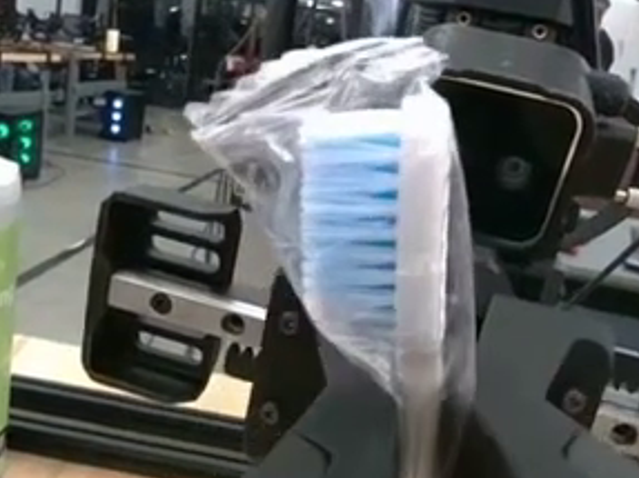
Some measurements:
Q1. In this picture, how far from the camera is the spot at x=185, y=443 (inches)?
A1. Close to 21.0 in.

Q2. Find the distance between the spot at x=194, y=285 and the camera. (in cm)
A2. 19.7 cm, roughly.

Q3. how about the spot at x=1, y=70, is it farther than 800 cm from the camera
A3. Nope.

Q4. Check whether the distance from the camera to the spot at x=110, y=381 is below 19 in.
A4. Yep.

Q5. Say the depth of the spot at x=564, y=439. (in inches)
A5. The spot at x=564, y=439 sits about 2.8 in away.

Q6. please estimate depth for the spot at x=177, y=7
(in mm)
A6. Roughly 5408 mm from the viewpoint.

